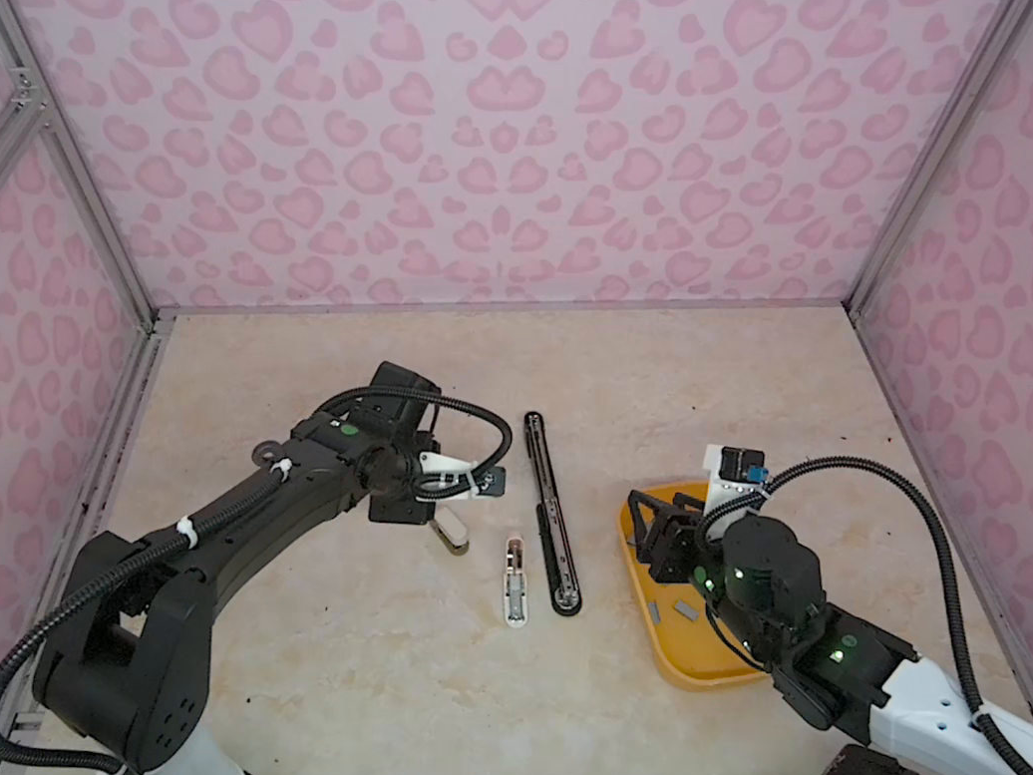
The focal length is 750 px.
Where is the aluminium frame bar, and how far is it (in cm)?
(18, 111), 91.1 cm
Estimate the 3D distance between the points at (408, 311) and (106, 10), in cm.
59.0
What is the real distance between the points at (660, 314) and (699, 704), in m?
0.615
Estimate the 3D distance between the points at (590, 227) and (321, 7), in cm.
49.4
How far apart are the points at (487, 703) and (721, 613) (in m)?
0.315
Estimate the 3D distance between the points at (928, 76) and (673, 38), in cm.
34.5
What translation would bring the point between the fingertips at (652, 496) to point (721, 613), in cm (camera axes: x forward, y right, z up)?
-14.2, 2.5, -8.0
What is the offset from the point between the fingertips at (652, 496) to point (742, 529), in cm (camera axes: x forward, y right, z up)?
-18.5, 2.7, 0.4
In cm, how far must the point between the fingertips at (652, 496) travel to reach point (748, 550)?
20.6
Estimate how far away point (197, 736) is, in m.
0.559
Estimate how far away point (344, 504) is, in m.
0.631
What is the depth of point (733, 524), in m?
0.622
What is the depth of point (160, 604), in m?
0.450
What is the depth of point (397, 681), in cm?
85.6
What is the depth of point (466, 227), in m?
1.155
